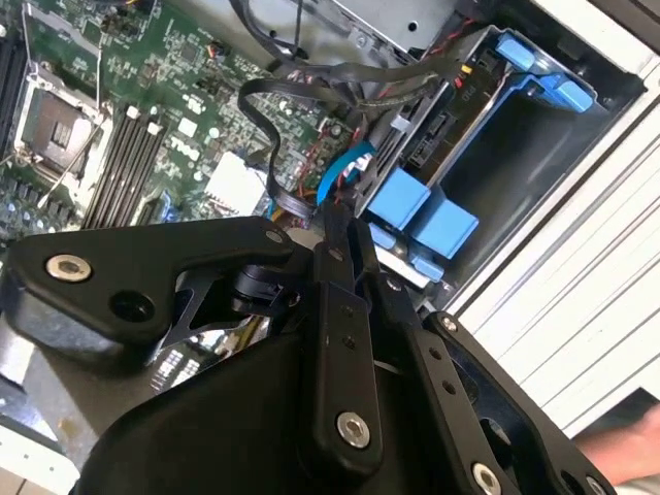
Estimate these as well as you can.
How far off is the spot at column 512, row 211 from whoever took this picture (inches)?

8.6 inches.

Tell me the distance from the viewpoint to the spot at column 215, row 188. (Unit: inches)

14.1 inches.

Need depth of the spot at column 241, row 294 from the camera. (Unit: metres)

0.108 metres.

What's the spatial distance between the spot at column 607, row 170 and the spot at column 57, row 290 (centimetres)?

38.5 centimetres.

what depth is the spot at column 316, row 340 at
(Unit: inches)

3.3 inches.

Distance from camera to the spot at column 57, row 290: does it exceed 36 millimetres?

Yes.

